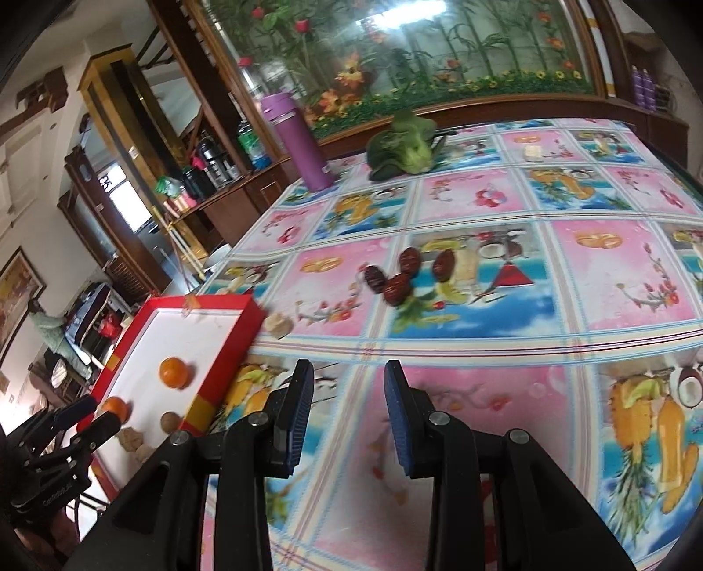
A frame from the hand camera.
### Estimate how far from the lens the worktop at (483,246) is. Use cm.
Roughly 21.5 cm from the viewpoint.

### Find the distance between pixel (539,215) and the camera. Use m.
The depth is 0.210 m.

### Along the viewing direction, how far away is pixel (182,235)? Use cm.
About 185.2 cm.

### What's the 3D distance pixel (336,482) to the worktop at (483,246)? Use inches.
It's about 8.4 in.

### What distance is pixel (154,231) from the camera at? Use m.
Around 3.494 m.

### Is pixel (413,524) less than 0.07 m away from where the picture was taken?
no

